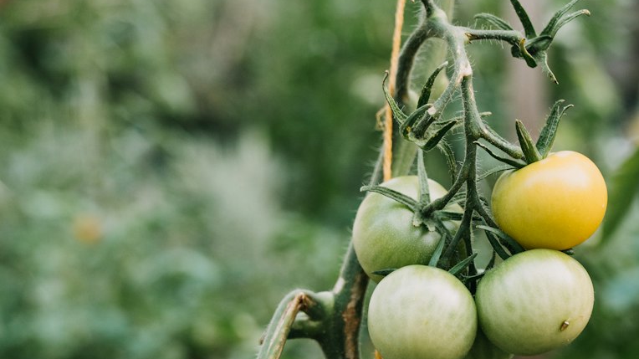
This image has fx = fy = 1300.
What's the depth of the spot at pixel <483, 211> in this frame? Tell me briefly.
0.520 meters, roughly.
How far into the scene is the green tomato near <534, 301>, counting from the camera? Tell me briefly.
0.497 meters from the camera.
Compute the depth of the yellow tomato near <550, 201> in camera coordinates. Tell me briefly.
0.506 meters.
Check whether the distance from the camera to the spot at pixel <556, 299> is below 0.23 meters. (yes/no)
no
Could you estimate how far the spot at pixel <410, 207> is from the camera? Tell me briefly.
It's 0.529 meters away.
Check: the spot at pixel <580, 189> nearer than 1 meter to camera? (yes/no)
yes
